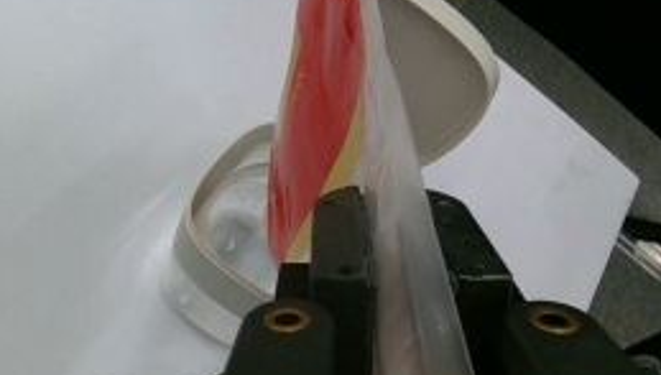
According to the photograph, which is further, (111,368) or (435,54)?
(111,368)

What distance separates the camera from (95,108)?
0.326m

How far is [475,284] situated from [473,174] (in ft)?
1.082

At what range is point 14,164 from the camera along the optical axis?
0.296 m

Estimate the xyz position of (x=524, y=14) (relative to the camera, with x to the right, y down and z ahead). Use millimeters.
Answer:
(397, -353, 1157)

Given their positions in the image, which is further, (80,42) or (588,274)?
(588,274)

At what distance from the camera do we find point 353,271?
0.083 meters

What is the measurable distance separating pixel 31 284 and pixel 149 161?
9.2 centimetres

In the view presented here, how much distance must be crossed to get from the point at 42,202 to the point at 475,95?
228mm

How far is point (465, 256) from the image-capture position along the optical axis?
3.39 inches

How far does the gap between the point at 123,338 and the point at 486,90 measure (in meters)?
0.211

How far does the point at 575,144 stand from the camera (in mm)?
445

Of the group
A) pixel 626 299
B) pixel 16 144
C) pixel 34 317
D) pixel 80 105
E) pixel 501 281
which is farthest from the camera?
pixel 626 299

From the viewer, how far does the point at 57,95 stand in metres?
0.321

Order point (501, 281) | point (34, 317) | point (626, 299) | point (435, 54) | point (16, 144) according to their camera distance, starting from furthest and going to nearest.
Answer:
1. point (626, 299)
2. point (16, 144)
3. point (34, 317)
4. point (435, 54)
5. point (501, 281)

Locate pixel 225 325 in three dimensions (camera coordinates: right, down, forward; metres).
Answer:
(-0.055, 0.073, 0.289)

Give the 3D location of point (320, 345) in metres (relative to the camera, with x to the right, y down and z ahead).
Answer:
(-0.001, 0.020, 0.069)

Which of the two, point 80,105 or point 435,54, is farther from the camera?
point 80,105

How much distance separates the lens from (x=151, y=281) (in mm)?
295

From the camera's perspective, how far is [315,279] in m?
0.081

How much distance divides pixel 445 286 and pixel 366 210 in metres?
0.026

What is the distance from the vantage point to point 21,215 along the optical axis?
287mm

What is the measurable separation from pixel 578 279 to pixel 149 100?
0.315m
